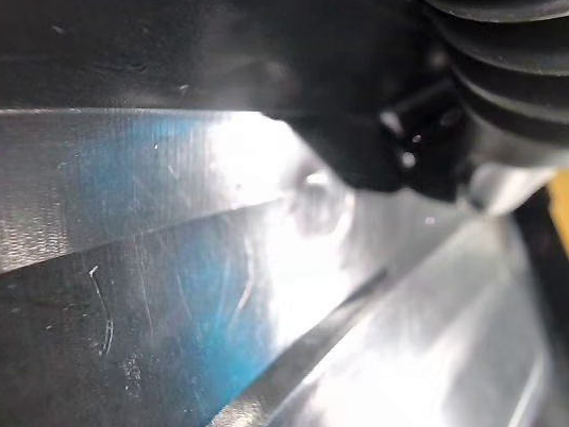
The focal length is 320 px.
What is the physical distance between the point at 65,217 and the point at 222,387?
5.2cm

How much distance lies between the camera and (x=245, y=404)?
0.080 meters

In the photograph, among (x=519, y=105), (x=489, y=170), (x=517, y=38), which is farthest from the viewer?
(x=489, y=170)

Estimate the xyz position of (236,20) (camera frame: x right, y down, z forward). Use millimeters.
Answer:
(-12, -48, 79)

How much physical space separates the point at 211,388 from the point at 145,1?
0.086 m

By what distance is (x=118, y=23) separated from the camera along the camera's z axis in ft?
0.228

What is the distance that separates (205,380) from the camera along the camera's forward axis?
0.076 m

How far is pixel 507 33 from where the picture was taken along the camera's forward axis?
2.06 inches

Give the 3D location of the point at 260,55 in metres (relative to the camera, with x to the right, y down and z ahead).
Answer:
(-0.007, -0.045, 0.091)

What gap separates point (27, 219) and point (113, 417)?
0.042m

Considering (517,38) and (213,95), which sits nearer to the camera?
(517,38)

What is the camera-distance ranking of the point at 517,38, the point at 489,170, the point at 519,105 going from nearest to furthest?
1. the point at 517,38
2. the point at 519,105
3. the point at 489,170

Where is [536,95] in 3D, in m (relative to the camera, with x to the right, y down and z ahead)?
(0.053, -0.025, 0.067)

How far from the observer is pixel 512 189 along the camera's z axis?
0.098m

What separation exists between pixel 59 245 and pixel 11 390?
25 mm

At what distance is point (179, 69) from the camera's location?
7.7 cm

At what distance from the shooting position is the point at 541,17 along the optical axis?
0.149 ft

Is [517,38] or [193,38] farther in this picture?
[193,38]

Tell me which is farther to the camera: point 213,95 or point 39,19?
point 213,95

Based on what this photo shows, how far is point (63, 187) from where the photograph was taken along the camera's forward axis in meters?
0.064

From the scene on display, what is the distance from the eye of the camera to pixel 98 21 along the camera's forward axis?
64 mm
